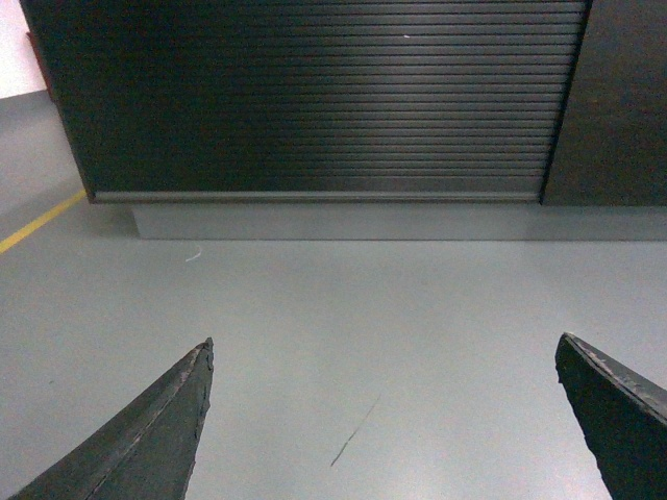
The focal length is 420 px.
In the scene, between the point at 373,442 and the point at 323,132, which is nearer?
the point at 373,442

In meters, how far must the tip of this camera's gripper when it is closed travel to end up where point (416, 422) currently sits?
0.724

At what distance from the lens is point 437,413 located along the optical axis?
0.775m

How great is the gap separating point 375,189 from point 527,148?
1.387ft

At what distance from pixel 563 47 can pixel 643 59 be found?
19.3cm

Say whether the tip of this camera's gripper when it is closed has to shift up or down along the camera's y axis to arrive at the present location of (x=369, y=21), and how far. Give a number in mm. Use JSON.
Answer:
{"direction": "up", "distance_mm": 588}

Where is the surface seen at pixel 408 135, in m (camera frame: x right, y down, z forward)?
(0.177, -0.330, 1.119)

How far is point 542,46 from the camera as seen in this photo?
3.287 ft

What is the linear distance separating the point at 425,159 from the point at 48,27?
1011 mm

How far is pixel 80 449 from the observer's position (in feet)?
0.221

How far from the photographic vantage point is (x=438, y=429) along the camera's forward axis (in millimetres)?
745

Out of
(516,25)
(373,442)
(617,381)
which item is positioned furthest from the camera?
(516,25)

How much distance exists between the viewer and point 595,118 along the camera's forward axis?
1073mm

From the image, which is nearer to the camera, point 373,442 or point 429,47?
point 373,442

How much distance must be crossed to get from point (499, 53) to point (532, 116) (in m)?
0.183

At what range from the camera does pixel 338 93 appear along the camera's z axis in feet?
3.524

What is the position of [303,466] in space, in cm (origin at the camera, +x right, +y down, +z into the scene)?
(-6.3, 34.4, 69.0)

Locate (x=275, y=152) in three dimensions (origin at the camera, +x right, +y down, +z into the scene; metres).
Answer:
(-0.183, -0.294, 1.155)

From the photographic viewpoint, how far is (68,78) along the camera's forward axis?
109.2 centimetres

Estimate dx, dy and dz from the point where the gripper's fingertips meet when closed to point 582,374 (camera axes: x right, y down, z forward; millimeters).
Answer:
(41, 1, -15)

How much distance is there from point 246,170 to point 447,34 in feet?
2.056

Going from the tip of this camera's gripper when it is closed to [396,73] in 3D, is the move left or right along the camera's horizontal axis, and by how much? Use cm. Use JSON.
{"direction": "right", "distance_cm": 12.8}

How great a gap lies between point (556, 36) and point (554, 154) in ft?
0.944

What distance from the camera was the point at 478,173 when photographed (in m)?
1.163

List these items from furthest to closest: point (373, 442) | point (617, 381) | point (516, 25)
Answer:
point (516, 25) > point (373, 442) > point (617, 381)

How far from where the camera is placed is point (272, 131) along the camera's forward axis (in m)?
1.129

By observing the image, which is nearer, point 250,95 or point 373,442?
point 373,442
